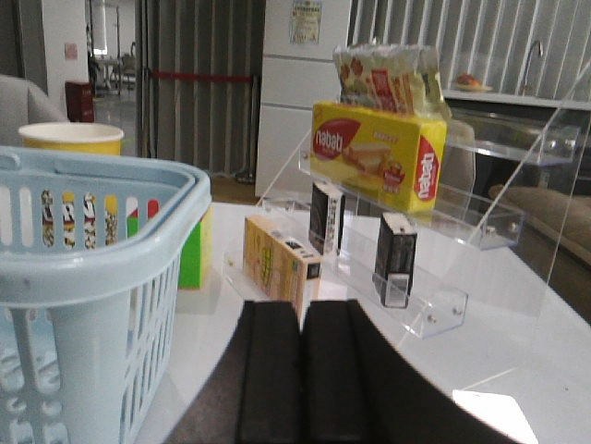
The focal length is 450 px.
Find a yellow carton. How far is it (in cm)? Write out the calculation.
Position in the image: (384, 154)
Edges: (367, 195), (381, 111)
Size in pixels = √((381 − 367)² + (195 − 111)²) = 85 px
True size ≈ 9.5 cm
Depth = focal length × true size / size in pixels = 450 × 9.5 / 85 = 50.3 cm
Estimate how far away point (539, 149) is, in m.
0.39
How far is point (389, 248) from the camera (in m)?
0.41
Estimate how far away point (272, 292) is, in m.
0.54
